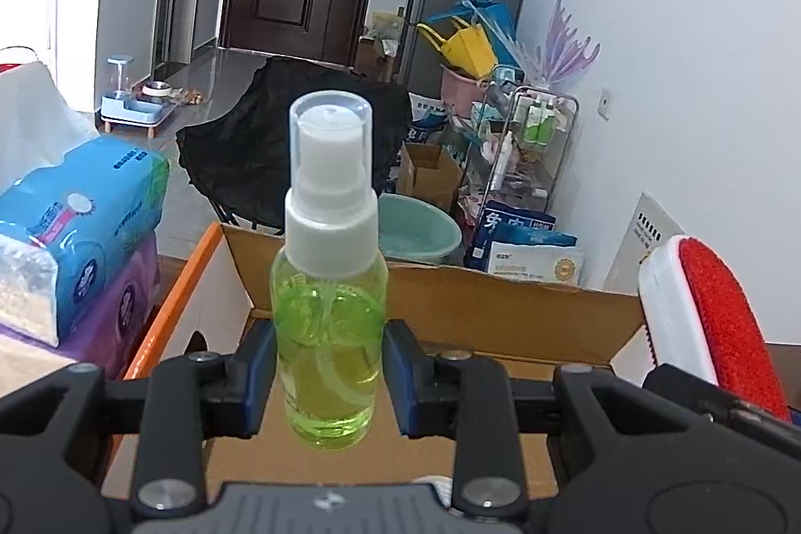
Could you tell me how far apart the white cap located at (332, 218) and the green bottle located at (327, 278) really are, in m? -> ~0.015 meters
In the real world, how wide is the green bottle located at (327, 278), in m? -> ~0.027 meters
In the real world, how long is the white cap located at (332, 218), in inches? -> ~1.6 inches
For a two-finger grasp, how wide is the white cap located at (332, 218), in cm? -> ~1.7 centimeters
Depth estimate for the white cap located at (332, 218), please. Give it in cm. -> ~11.8 centimeters
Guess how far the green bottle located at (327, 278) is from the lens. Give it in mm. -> ~124 millimeters
